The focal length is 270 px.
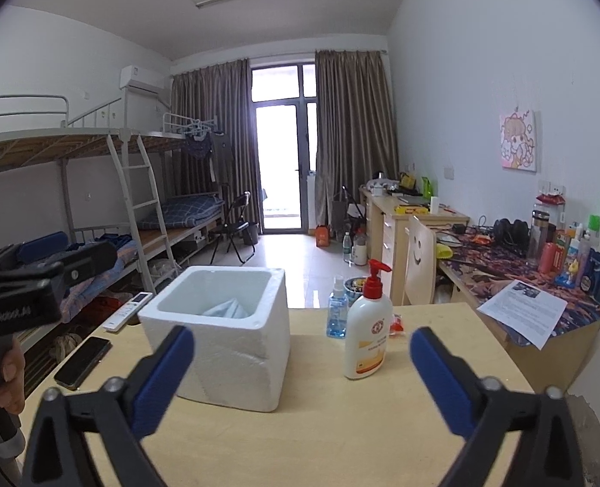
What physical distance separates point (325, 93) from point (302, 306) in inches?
113.80

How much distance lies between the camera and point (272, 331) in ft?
1.017

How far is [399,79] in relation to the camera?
2755 mm

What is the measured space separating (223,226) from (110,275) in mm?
1796

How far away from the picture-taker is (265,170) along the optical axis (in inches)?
150.42

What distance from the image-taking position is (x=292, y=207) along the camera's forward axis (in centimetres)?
396.1

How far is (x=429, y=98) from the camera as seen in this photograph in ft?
6.545

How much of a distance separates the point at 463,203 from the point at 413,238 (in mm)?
896

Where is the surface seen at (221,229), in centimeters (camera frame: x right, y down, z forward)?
(-93.0, -16.7, 304.4)

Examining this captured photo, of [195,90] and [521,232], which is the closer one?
[521,232]

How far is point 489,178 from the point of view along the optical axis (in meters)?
1.245

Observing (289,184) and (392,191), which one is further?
(289,184)

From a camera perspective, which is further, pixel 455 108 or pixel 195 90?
pixel 195 90

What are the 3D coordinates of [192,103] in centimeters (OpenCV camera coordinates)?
(-165.8, -217.5, 342.6)

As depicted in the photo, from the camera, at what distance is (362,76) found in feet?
10.232

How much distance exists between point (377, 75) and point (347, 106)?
2.268 feet

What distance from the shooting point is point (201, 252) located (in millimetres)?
3285

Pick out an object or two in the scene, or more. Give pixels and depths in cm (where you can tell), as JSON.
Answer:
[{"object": "cluttered desk", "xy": [516, 261], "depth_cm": 76.5}, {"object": "pale pack", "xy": [228, 308], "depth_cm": 42.7}, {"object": "red pump", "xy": [366, 330], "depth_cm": 35.1}, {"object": "phone", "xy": [82, 362]}, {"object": "blue spray bottle", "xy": [338, 315], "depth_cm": 48.1}, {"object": "remote", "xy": [127, 310], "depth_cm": 55.8}]
